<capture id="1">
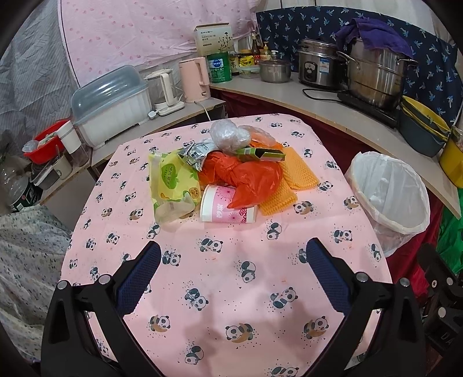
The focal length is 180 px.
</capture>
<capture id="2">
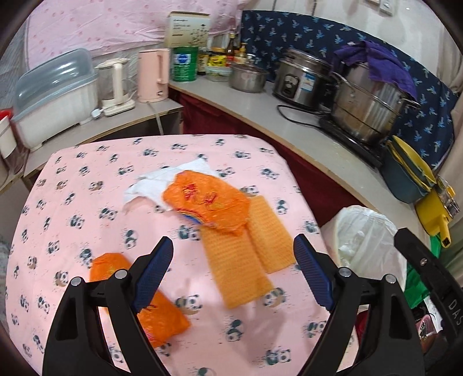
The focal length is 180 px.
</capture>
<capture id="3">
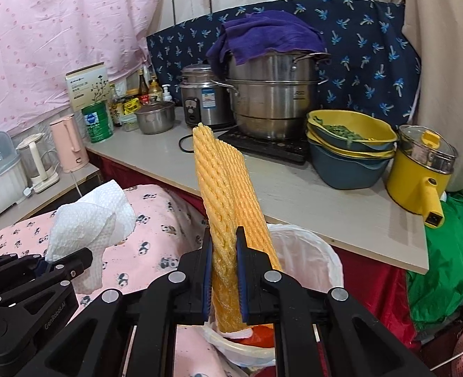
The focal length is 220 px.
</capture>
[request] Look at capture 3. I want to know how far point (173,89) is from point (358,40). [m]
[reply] 1.077 m
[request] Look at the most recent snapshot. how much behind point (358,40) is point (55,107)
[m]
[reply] 0.229 m
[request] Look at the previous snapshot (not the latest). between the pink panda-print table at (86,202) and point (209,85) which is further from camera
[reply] point (209,85)
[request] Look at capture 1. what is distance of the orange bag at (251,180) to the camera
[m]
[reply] 0.246 m
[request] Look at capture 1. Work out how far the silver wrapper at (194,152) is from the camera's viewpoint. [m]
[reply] 0.305 m
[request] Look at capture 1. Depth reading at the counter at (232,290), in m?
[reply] 0.220 m
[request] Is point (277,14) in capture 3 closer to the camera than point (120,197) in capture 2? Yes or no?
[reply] no
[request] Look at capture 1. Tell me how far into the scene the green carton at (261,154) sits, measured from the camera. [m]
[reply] 0.267 m
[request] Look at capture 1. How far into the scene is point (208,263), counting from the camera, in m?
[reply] 0.252 m
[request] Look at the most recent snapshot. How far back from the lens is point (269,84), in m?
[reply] 0.499 m
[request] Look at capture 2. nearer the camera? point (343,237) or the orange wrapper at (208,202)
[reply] the orange wrapper at (208,202)
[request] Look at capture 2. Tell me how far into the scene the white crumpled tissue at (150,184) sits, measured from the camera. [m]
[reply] 0.272 m
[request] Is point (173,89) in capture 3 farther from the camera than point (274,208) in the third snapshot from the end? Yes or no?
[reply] yes
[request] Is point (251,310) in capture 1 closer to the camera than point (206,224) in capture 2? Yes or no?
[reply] yes
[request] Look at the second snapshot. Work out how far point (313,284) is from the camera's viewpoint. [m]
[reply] 0.077 m
